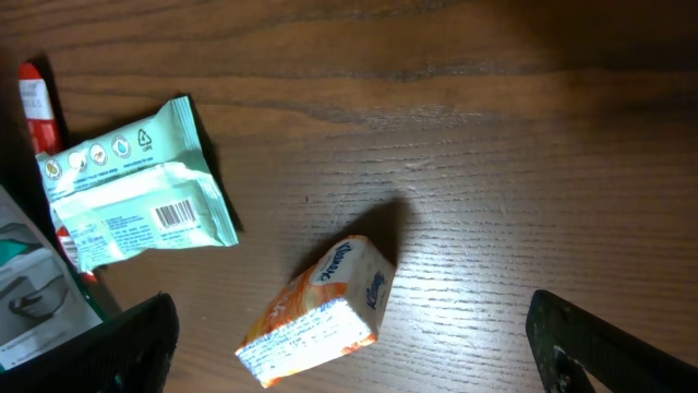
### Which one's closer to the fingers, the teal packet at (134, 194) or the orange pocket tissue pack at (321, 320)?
the orange pocket tissue pack

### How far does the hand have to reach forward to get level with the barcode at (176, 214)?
10.6 cm

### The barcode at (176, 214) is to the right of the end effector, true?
no

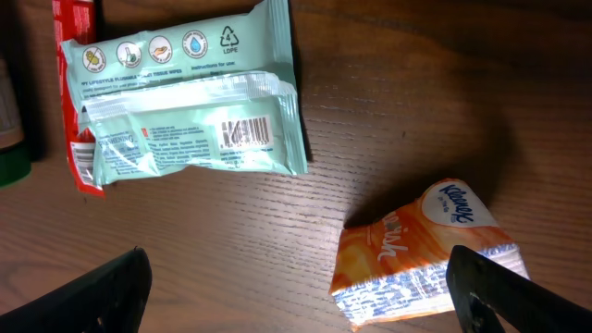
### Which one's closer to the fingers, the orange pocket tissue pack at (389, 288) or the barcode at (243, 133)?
the orange pocket tissue pack

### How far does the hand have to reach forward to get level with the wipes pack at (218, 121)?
7.6 cm

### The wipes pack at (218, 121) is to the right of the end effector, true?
no

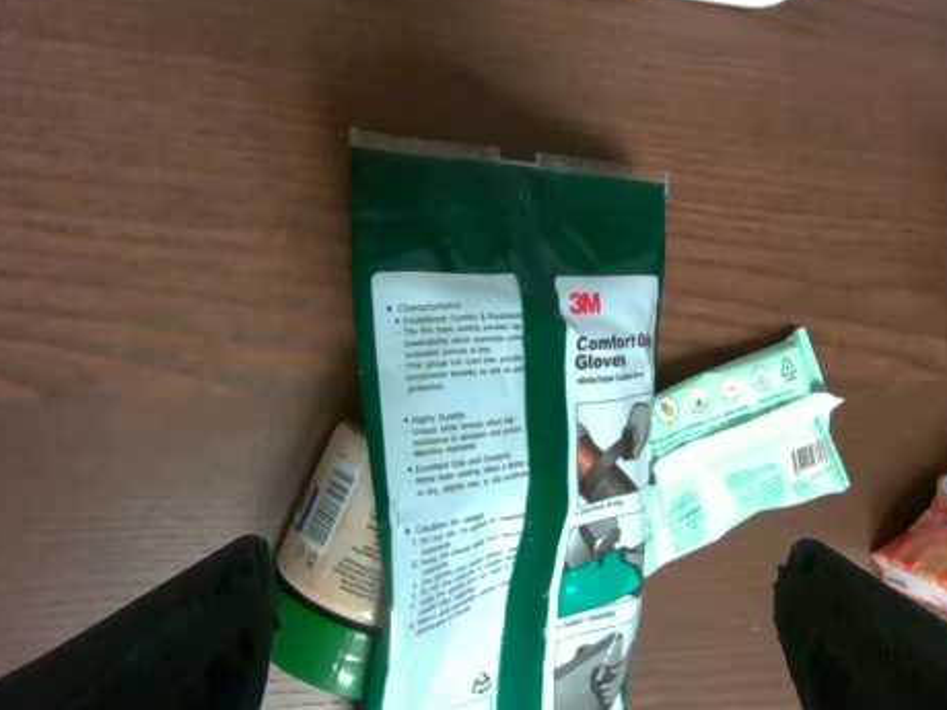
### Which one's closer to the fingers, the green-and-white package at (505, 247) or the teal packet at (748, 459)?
the green-and-white package

